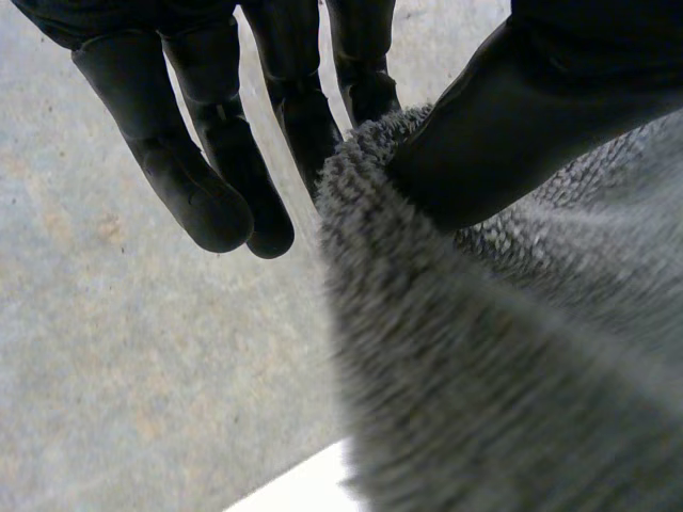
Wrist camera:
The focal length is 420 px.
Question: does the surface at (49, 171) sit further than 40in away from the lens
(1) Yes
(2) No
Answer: 2

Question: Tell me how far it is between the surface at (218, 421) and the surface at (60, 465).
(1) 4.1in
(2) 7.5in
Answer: 2

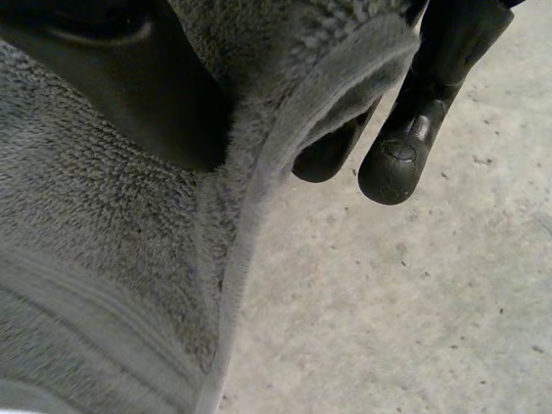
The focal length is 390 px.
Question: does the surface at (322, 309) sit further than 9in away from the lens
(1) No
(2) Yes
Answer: 2

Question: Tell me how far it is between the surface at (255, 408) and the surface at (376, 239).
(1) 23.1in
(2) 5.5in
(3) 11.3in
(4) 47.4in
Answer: 3

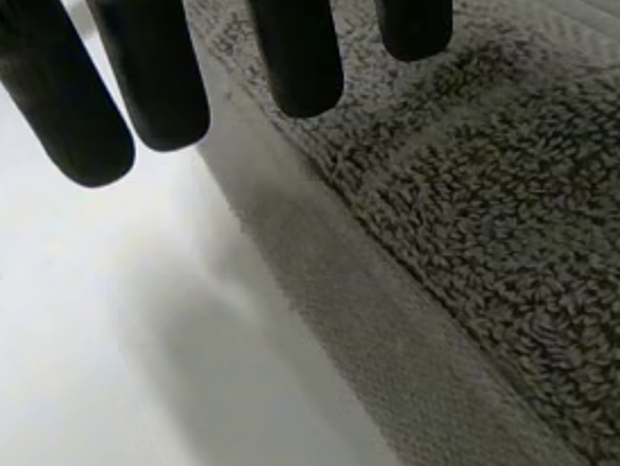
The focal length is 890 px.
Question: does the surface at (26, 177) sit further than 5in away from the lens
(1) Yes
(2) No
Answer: 1

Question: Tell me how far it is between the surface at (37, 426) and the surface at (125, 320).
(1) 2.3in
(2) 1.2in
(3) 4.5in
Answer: 2

